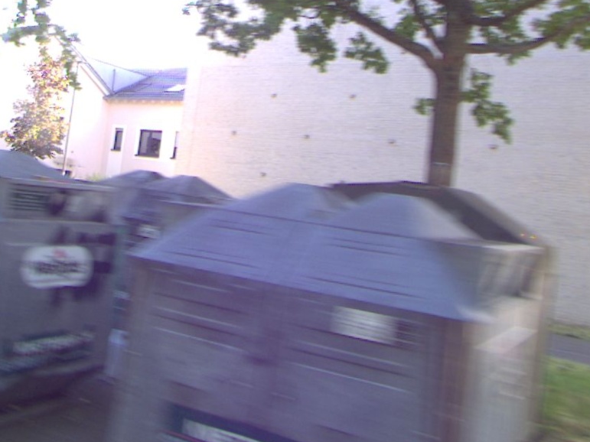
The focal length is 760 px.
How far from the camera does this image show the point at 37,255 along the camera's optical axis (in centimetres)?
440

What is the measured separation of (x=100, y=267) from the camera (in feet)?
16.2

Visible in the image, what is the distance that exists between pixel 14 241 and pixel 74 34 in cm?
1224

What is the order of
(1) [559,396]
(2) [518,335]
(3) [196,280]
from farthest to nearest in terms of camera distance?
(1) [559,396] → (2) [518,335] → (3) [196,280]

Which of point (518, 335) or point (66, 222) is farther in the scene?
point (66, 222)

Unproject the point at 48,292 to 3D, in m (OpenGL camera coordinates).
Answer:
(-1.51, -0.42, -4.47)

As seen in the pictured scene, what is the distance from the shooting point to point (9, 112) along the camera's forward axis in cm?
3811

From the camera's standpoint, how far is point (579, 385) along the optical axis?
8250 millimetres

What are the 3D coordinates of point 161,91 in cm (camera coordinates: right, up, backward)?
(-764, 712, -4235)

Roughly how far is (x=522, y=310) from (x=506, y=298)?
8cm

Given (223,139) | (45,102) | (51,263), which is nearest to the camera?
(51,263)

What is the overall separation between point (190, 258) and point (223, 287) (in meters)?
0.21

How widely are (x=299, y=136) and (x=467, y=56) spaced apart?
1273cm

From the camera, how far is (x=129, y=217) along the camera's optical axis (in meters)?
6.22

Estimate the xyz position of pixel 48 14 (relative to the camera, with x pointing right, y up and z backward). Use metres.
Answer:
(-5.21, 4.19, -15.33)

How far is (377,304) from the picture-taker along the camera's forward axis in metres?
2.79

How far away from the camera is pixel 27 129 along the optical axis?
35.2 meters

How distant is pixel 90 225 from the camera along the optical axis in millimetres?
4815

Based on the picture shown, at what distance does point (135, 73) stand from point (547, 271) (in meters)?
42.3

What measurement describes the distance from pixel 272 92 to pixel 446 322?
1991cm

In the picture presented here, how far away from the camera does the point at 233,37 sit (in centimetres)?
1107

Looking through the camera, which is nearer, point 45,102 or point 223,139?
point 223,139

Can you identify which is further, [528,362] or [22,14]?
[22,14]
